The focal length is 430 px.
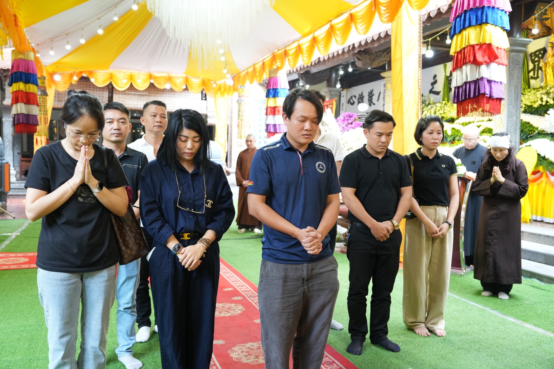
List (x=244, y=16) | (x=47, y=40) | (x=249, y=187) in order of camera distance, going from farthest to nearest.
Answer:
(x=47, y=40) > (x=244, y=16) > (x=249, y=187)

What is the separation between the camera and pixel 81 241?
5.65 feet

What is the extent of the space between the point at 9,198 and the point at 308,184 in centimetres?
1104

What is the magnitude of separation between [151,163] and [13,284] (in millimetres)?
2921

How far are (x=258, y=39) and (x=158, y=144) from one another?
5645 mm

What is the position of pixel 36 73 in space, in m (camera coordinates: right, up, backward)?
(-4.05, 1.86, -7.24)

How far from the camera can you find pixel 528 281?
449 centimetres

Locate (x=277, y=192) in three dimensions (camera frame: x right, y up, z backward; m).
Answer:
(0.00, -0.03, -1.85)

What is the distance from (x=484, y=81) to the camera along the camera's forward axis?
3.80 meters

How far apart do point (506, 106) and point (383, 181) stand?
15.9 feet

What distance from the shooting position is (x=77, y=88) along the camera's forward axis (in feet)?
43.2

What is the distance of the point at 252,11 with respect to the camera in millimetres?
6250

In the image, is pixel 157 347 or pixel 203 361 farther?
pixel 157 347

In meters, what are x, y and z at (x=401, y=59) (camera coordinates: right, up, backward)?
(1.38, 1.40, -4.80)

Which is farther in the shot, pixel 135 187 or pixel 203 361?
pixel 135 187

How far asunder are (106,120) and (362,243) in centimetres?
171

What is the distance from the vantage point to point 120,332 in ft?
8.14

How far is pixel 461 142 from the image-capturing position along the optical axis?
8039mm

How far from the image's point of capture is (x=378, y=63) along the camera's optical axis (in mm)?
8656

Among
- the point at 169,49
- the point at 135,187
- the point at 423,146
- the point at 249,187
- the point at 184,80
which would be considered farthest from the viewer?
the point at 184,80

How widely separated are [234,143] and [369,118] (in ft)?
37.8

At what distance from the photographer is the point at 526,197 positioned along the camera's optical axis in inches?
250

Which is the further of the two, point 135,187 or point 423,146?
point 423,146
